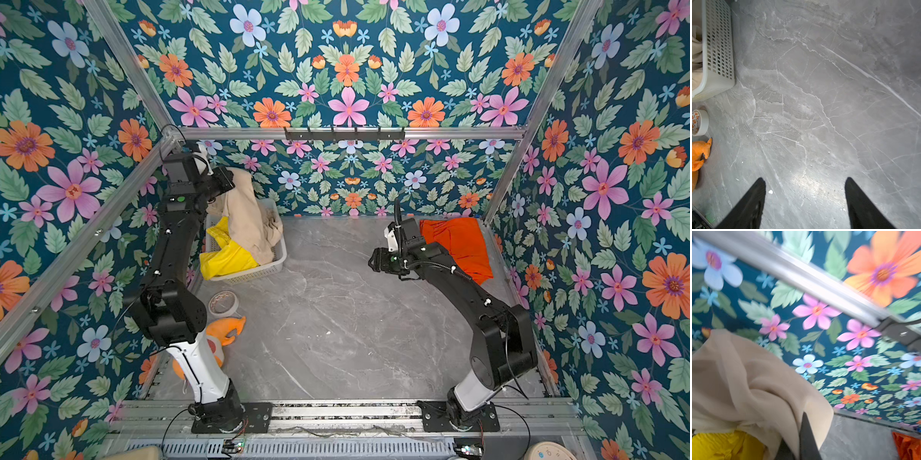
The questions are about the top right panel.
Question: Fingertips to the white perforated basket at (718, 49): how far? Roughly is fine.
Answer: The gap is 0.41 m.

